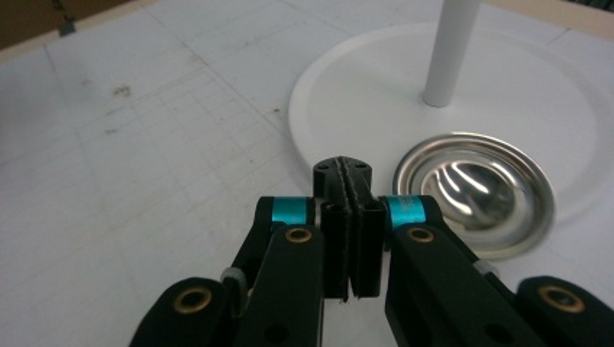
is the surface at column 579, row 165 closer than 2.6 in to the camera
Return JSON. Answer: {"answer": false}
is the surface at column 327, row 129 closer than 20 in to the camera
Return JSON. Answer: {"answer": true}
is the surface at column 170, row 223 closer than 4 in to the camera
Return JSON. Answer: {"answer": false}
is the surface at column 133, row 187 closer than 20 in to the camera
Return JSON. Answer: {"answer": true}
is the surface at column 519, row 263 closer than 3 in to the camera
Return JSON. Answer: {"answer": false}
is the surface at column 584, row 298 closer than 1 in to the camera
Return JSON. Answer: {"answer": false}
